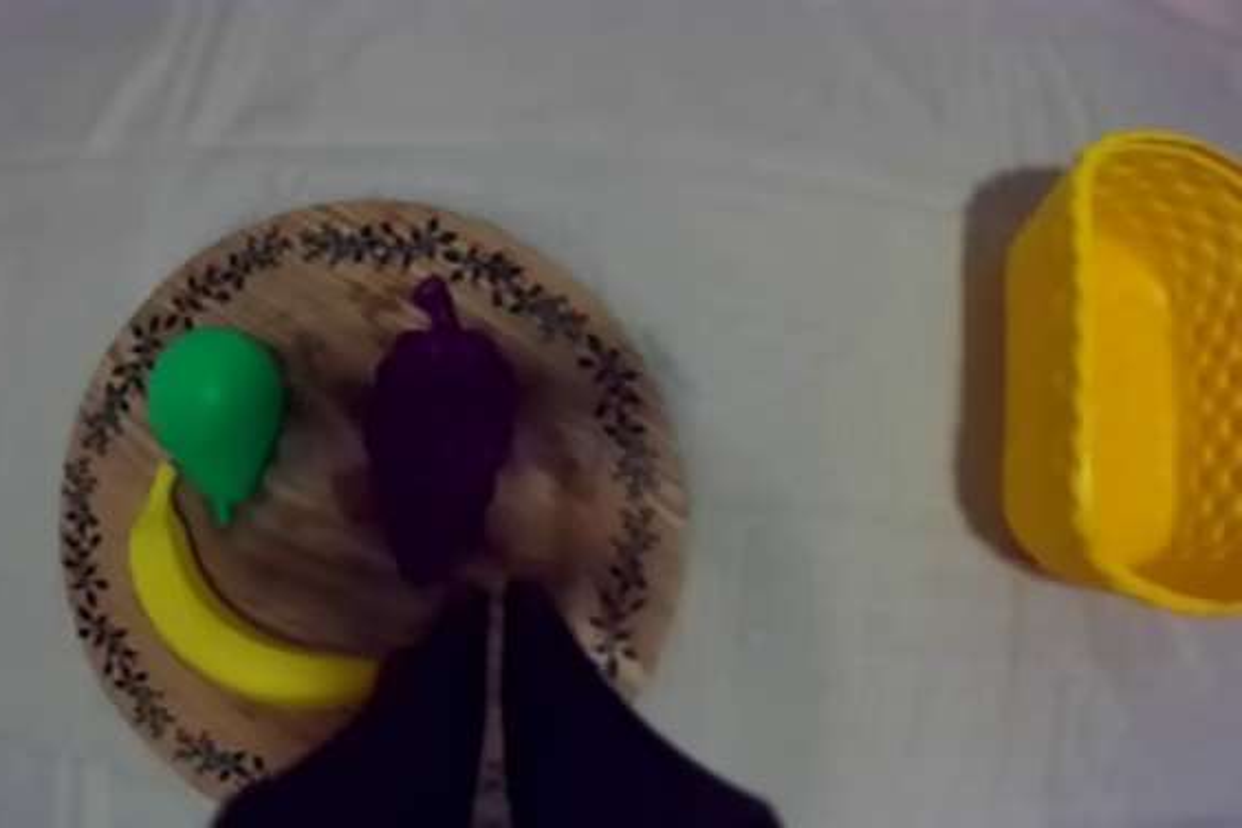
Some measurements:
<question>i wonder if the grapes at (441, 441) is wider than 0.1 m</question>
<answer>no</answer>
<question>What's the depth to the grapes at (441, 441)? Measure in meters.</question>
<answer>Approximately 0.345 m.</answer>
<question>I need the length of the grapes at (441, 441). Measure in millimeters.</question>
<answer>Roughly 110 mm at its longest.</answer>
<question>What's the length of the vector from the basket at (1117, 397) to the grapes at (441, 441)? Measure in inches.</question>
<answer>Looks like 14.3 in.</answer>
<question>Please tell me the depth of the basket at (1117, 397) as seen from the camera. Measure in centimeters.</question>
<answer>The depth is 38.9 cm.</answer>
